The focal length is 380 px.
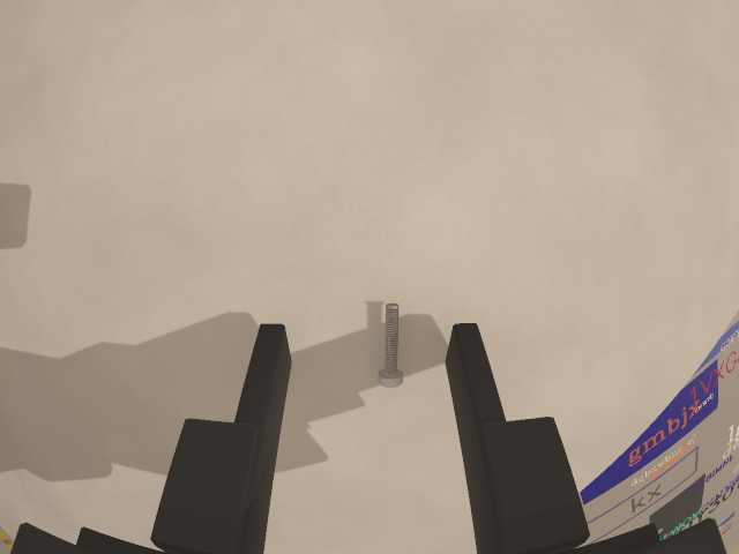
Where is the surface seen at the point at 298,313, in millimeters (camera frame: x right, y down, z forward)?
(-21, 11, 113)

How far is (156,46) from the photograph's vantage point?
94 mm

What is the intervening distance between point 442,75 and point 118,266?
12.1 centimetres

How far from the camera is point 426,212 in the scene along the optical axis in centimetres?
10.7

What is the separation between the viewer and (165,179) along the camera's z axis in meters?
0.104

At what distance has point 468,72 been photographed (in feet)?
0.321

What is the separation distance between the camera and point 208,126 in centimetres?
10.1

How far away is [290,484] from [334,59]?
147 millimetres

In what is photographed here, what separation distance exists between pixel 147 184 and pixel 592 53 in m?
0.152

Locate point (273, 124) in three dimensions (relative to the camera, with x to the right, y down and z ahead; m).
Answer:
(-0.028, -0.044, 0.101)

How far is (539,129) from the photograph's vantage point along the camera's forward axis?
101 millimetres

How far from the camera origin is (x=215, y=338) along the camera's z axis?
0.377 ft

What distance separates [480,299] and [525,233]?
0.080 ft

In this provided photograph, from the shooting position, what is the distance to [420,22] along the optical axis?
9.4 cm
